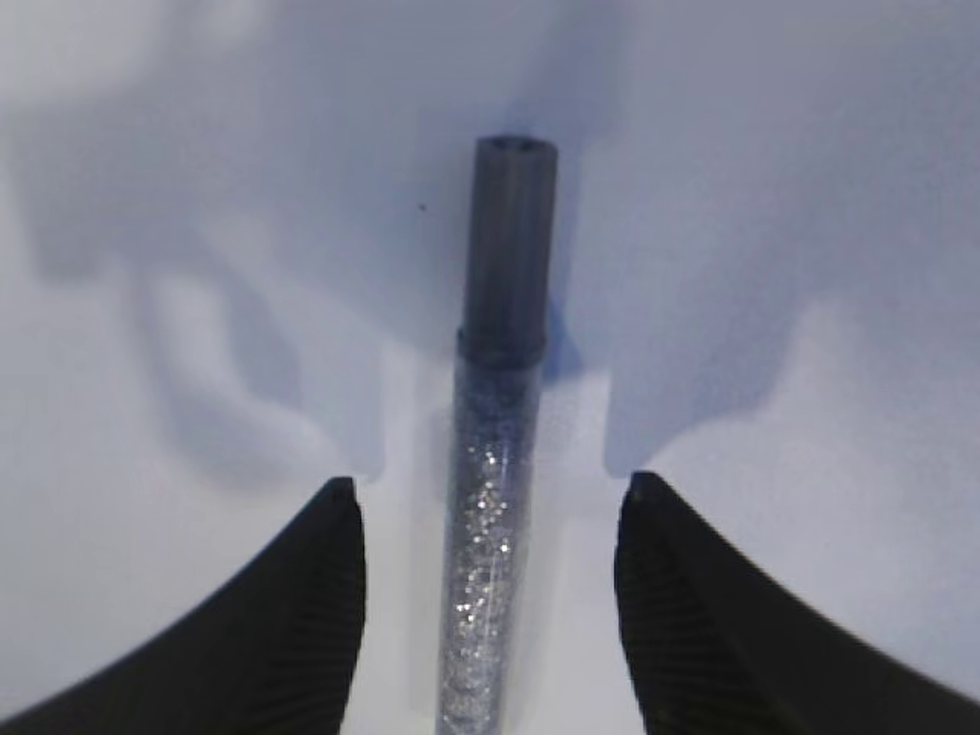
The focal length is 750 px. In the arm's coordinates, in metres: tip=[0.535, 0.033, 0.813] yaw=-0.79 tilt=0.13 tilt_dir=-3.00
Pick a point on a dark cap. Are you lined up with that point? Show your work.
Dark cap: at (506, 247)
Where the gripper would land: (488, 472)
Offset right in the image ≈ 0.001 m
Offset up in the image ≈ 0.040 m
Image right, in the arm's axes = (cos(yaw), sin(yaw)) = (cos(-0.79), sin(-0.79)) = (0.704, -0.710)
Image up, in the arm's axes = (-sin(yaw), cos(yaw)) = (0.710, 0.704)
Move = offset right · image right + offset up · image up = 0.001 · (0.704, -0.710) + 0.040 · (0.710, 0.704) = (0.029, 0.027) m
Goal = tip + move = (0.535, 0.033) + (0.029, 0.027) = (0.564, 0.060) m
Distance to move = √(0.029² + 0.027²) = 0.040 m
Lined up (within 0.02 m)? 0.040 ≥ 0.02, so no
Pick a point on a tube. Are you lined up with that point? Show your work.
Tube: at (493, 582)
Where the gripper would land: (488, 472)
Offset right in the image ≈ 0.001 m
Offset up in the image ≈ -0.025 m
Image right, in the arm's axes = (cos(yaw), sin(yaw)) = (cos(-0.79), sin(-0.79)) = (0.704, -0.710)
Image up, in the arm's axes = (-sin(yaw), cos(yaw)) = (0.710, 0.704)
Move = offset right · image right + offset up · image up = 0.001 · (0.704, -0.710) + (-0.025) · (0.710, 0.704) = (-0.017, -0.018) m
Goal = tip + move = (0.535, 0.033) + (-0.017, -0.018) = (0.518, 0.015) m
Distance to move = √((-0.017)² + (-0.018)²) = 0.025 m
Lined up (within 0.02 m)? 0.025 ≥ 0.02, so no
